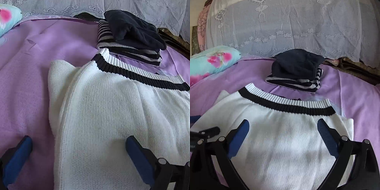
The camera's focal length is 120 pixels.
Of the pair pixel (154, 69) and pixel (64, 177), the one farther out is pixel (154, 69).
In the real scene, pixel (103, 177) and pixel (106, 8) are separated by 649 millimetres, point to point.
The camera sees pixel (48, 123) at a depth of 112 millimetres.
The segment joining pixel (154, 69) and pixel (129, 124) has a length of 253 millimetres.
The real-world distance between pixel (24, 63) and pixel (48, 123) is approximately 111 millimetres.
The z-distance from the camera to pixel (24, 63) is 157 millimetres.
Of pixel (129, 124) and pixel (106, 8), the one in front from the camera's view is pixel (129, 124).
